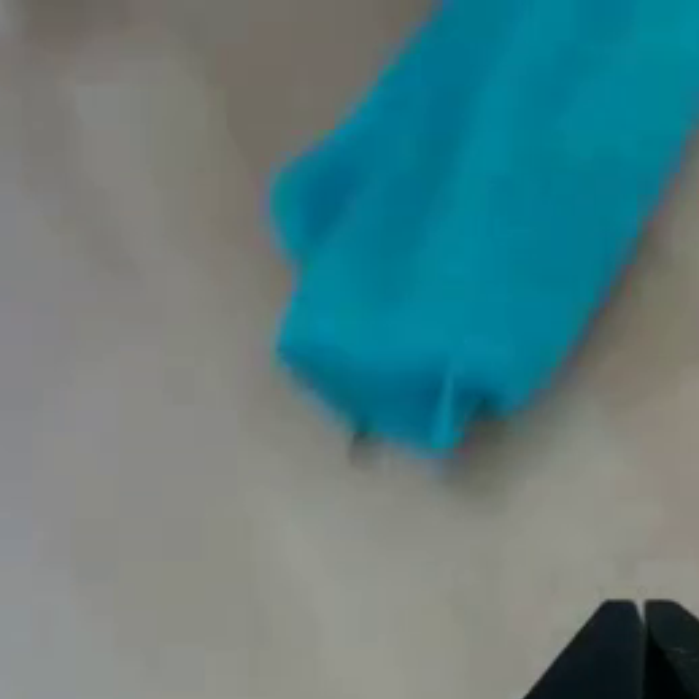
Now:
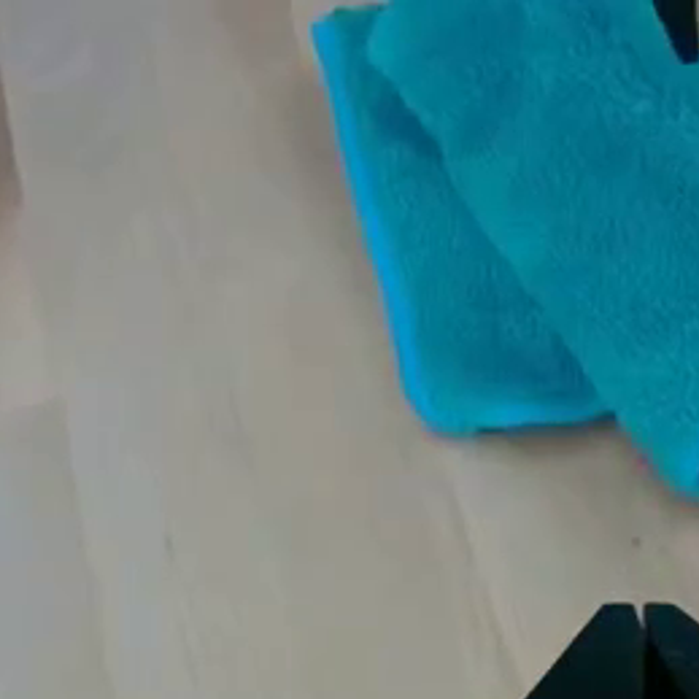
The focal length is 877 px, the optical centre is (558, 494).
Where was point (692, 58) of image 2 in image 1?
moved
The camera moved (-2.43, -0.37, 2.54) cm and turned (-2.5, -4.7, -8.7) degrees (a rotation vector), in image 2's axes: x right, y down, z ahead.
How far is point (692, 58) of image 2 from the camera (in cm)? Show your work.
In image 1: it moved, so can't triangulate
Depth by eye ~ 16.9 cm
